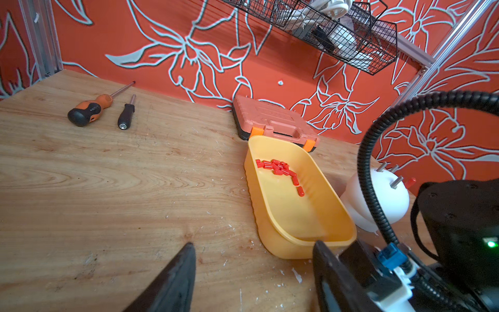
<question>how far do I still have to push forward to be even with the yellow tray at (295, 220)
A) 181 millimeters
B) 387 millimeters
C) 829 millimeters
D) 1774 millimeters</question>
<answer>A) 181 millimeters</answer>
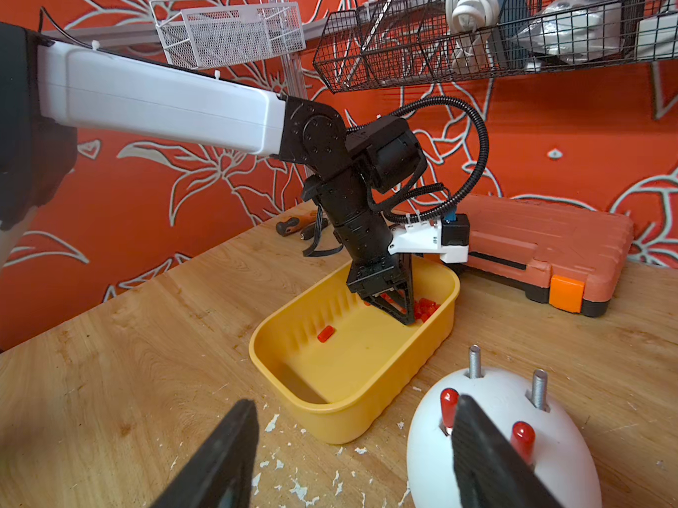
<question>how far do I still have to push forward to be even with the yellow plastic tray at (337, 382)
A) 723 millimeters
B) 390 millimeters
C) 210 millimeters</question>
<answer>C) 210 millimeters</answer>
